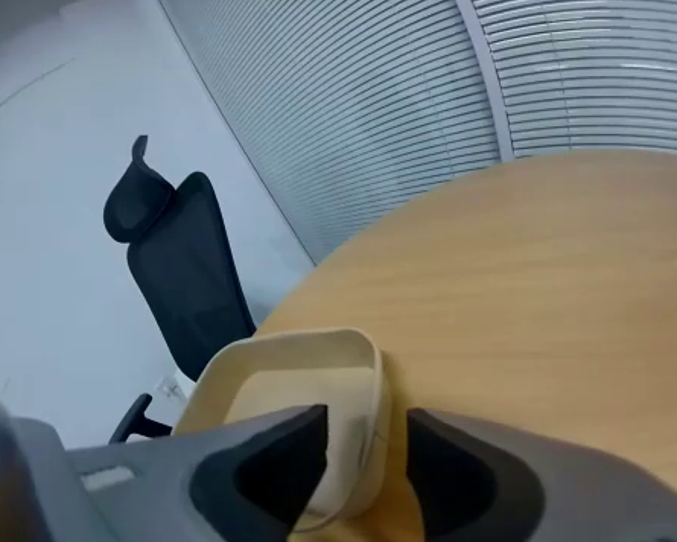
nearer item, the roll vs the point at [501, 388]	Roll not visible
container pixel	[282, 376]
